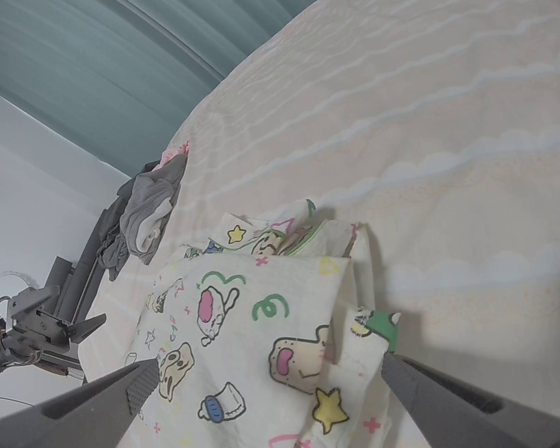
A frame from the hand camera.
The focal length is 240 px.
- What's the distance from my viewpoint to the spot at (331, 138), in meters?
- ~0.242 m
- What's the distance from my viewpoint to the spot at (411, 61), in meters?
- ~0.218 m
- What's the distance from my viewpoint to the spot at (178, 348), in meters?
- ~0.171 m
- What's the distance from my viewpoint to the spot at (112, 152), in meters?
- ~1.970 m
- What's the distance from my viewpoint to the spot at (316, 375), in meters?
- ~0.094 m
